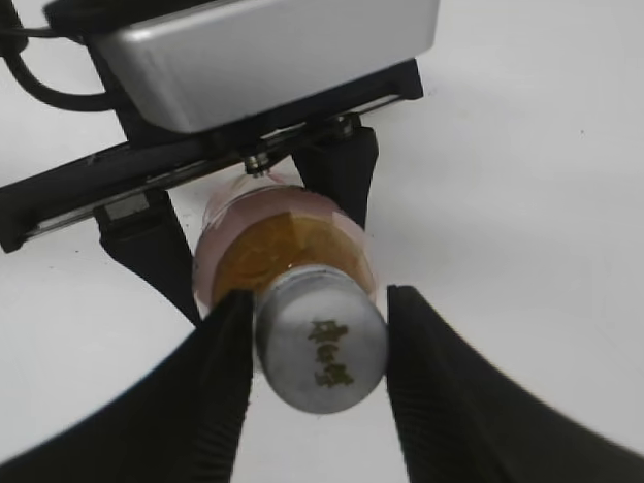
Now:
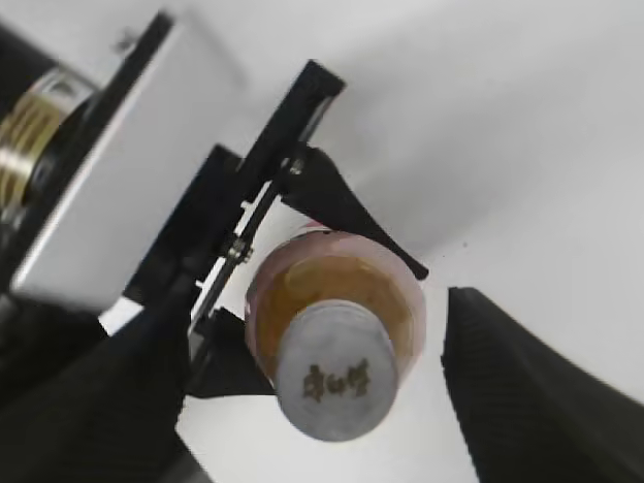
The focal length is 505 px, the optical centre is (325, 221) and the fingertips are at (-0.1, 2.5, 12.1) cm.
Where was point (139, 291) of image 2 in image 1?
[133, 125]
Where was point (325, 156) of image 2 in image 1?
[375, 139]
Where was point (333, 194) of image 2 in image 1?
[359, 172]
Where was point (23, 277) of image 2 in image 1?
[153, 33]
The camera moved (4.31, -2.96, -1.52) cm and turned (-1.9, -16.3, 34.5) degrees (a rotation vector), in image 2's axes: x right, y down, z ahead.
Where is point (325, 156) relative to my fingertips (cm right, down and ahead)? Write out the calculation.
Same point in image 1: (375, 139)
Lens distortion: small
Without the rotation = (375, 139) rotated by (1.9, 16.3, -34.5) degrees = (454, 59)
Parallax in x = 454 - 325 = 129 px
Pixels from centre = 454 - 325 = 129 px
Depth = (focal length * move right - pixels from centre * move ahead) / parallax = (505 * 4.31 - 129 * (-1.52)) / 129 = (2176.55 - (-196.08)) / 129 = 2372.63 / 129 = 18.4 cm
Right of the camera = (x - centre x) * depth / focal length = (325 - 325) * 18.4 / 505 = 0.0 cm
Down from the camera = (y - centre y) * depth / focal length = (156 - 221) * 18.4 / 505 = -2.4 cm
From the fingertips = (right, down, depth) - fingertips = (0.0, -2.4, 18.4) - (-0.1, 2.5, 12.1) = (0.1, -4.9, 6.3) cm
If I closed now, would that point be between the fingertips? no
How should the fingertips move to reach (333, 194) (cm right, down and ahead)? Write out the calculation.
Same point in image 1: (359, 172)
Lens distortion: small
Without the rotation = (359, 172) rotated by (1.9, 16.3, -34.5) degrees = (460, 98)
Parallax in x = 460 - 333 = 127 px
Pixels from centre = 460 - 325 = 135 px
Depth = (focal length * move right - pixels from centre * move ahead) / parallax = (505 * 4.31 - 135 * (-1.52)) / 127 = (2176.55 - (-205.2)) / 127 = 2381.75 / 127 = 18.8 cm
Right of the camera = (x - centre x) * depth / focal length = (333 - 325) * 18.8 / 505 = 0.3 cm
Down from the camera = (y - centre y) * depth / focal length = (194 - 221) * 18.8 / 505 = -1.0 cm
From the fingertips = (right, down, depth) - fingertips = (0.3, -1.0, 18.8) - (-0.1, 2.5, 12.1) = (0.4, -3.5, 6.7) cm
If I closed now, would that point be between the fingertips? no
